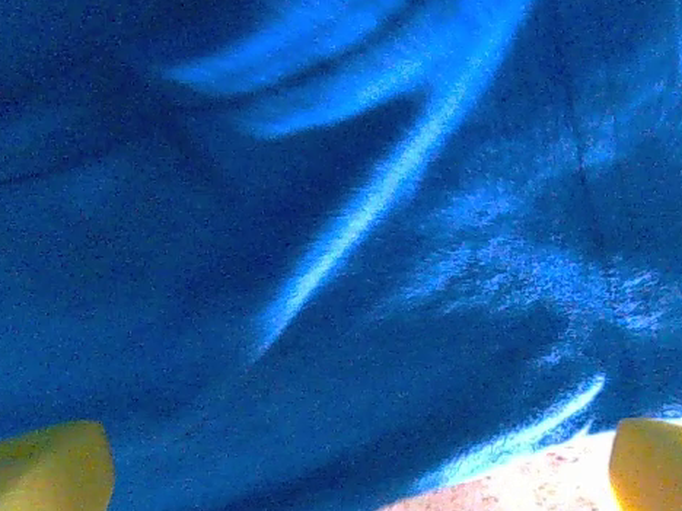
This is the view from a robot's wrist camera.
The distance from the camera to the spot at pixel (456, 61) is 0.099 meters.
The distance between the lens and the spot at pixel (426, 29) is 0.095 meters.
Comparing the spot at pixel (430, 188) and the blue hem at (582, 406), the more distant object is the blue hem at (582, 406).
